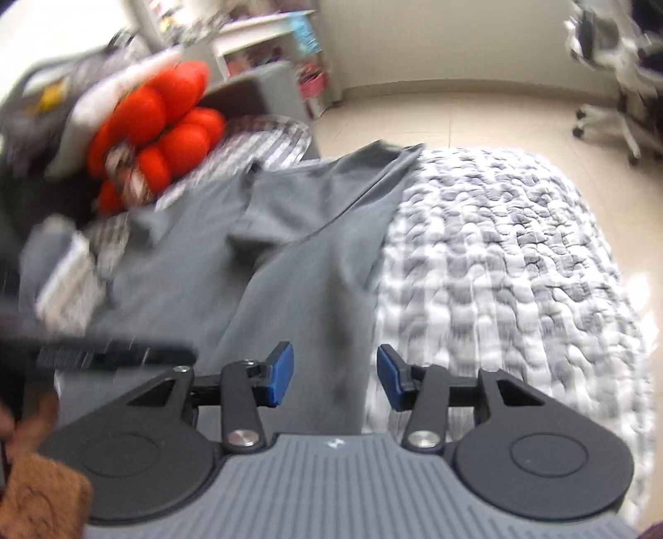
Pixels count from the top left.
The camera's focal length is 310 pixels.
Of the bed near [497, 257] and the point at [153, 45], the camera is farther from the point at [153, 45].
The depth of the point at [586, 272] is 190 mm.
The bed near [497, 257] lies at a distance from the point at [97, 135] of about 735 mm.
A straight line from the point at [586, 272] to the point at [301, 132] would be 663 mm long.
